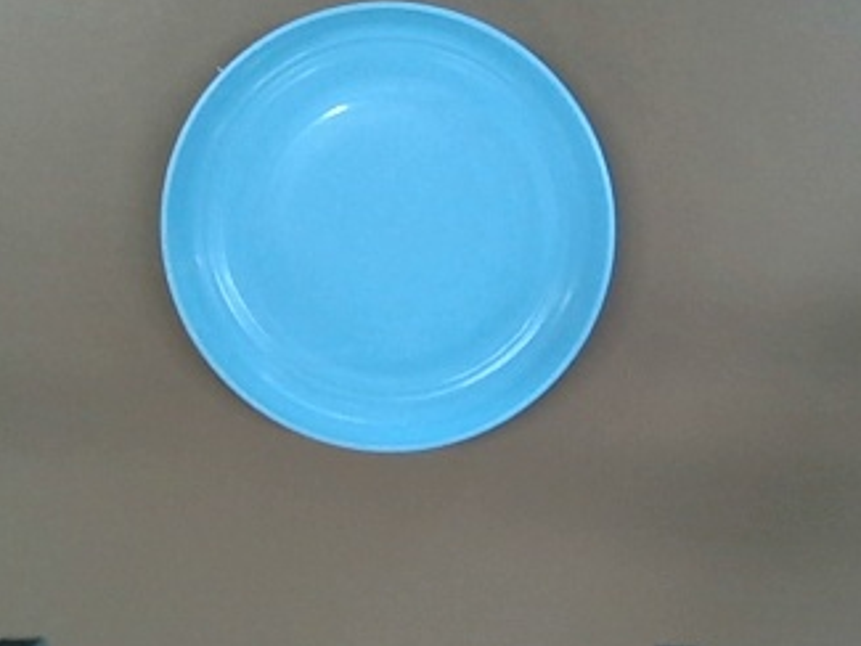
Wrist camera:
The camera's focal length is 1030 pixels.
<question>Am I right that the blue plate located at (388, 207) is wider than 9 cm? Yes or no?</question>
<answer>yes</answer>
